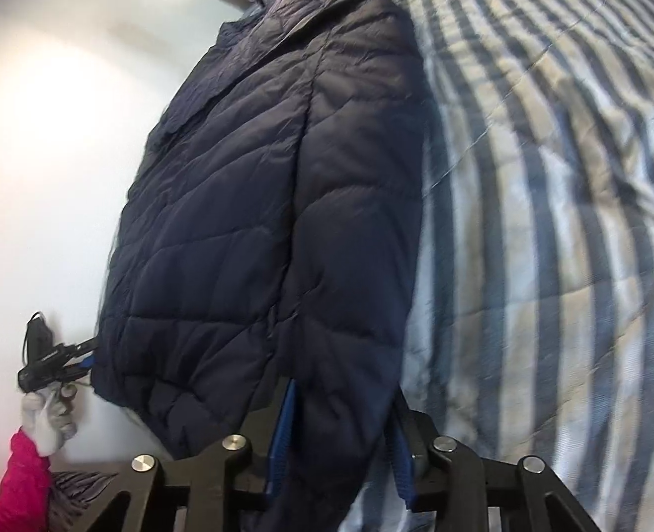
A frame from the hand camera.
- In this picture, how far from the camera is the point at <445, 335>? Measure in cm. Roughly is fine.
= 11
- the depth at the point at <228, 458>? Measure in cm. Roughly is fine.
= 6
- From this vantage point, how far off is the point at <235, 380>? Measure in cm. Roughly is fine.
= 14
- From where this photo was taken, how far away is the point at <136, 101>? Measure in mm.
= 618
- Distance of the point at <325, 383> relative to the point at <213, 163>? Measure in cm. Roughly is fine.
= 19
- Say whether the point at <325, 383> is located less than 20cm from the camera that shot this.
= yes
